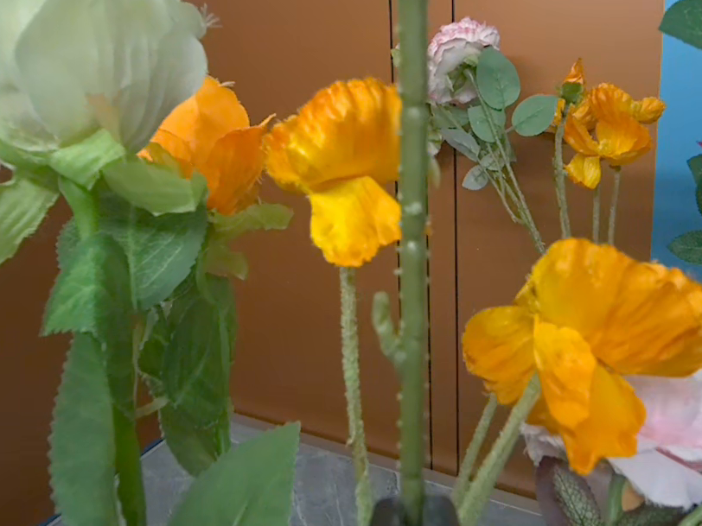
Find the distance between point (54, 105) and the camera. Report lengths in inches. Roughly 5.1 in.
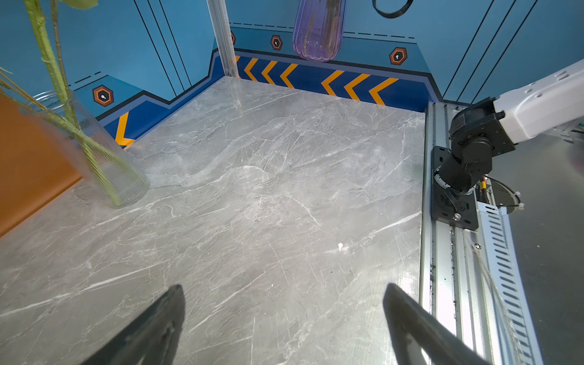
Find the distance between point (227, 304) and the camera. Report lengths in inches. Roughly 11.9 in.
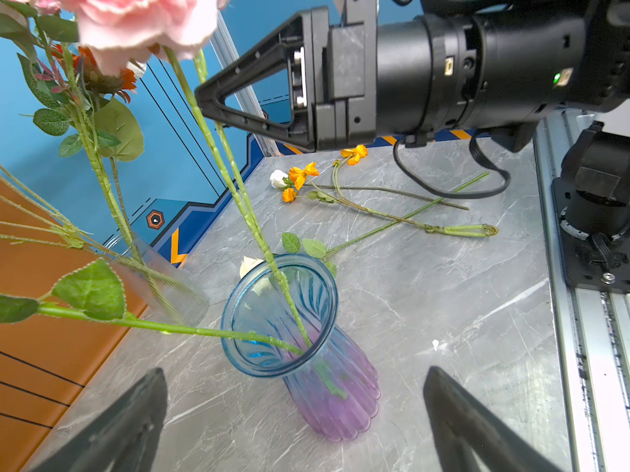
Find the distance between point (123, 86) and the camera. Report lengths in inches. Roughly 14.6 in.
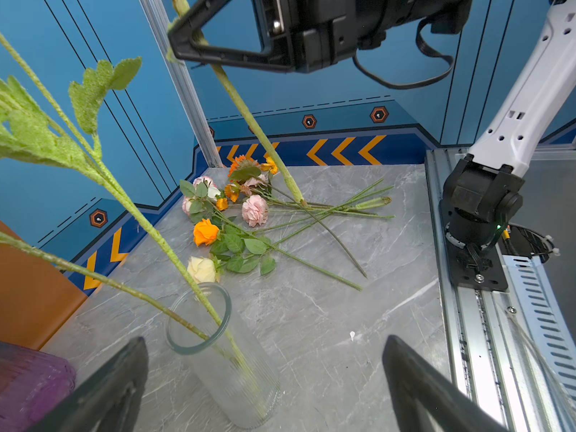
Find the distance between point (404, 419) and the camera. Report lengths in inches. Roughly 3.5 in.
